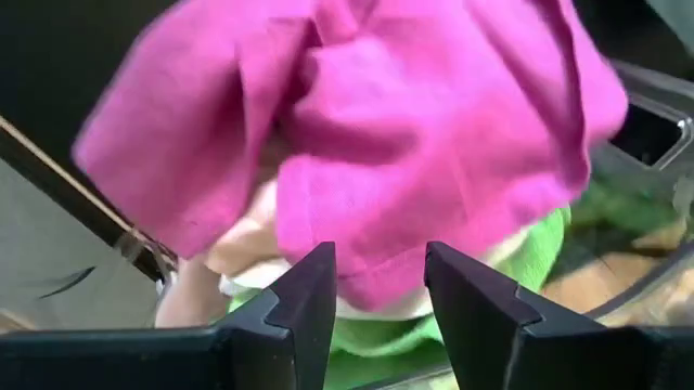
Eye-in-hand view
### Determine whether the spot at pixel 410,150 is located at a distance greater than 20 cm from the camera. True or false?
false

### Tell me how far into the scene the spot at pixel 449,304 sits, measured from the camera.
9 cm

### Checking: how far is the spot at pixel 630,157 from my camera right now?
22 cm

